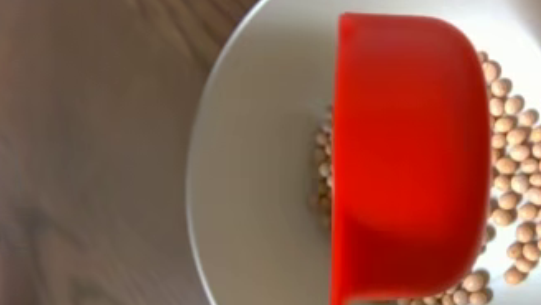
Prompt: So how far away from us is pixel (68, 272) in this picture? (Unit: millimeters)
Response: 454 mm

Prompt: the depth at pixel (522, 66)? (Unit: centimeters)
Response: 19.5 cm

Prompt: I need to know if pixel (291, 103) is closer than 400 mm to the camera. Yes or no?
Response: yes

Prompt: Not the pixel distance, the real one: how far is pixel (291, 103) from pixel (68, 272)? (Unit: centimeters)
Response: 30.0 cm

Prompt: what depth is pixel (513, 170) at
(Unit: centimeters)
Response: 20.0 cm

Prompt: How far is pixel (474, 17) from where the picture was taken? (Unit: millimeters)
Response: 181 mm

